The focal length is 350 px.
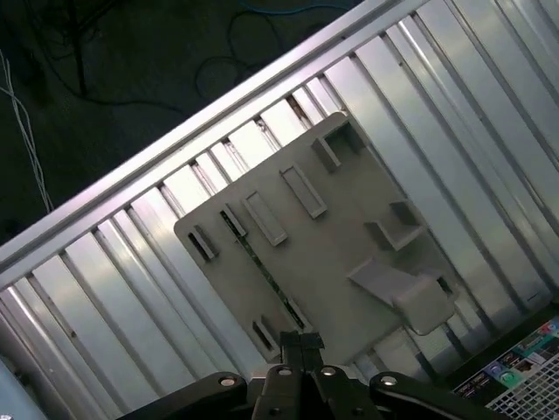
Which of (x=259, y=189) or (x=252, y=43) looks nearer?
(x=259, y=189)

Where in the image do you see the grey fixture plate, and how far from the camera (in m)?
(349,236), 0.348 m

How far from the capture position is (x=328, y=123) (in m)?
0.348

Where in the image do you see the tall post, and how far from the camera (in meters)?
[405, 292], 0.215 meters

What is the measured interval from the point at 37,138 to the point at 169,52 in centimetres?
52.8

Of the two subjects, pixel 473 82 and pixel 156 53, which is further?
pixel 156 53

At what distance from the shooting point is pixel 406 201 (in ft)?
1.029

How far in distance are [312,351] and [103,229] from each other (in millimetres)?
284

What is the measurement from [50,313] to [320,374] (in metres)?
0.341

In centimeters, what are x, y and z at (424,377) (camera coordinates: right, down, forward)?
(15.1, 17.0, 35.7)

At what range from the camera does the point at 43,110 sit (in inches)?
45.08

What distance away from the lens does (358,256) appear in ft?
1.142

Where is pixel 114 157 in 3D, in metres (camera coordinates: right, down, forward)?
(-0.550, -0.191, 1.148)

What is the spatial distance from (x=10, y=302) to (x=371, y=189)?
380 mm

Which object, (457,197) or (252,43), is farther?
(252,43)

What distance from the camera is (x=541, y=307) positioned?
34.4cm

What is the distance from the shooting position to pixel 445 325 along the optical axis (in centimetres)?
36.1

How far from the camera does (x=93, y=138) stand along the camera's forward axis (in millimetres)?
1148

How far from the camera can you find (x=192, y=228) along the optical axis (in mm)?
321
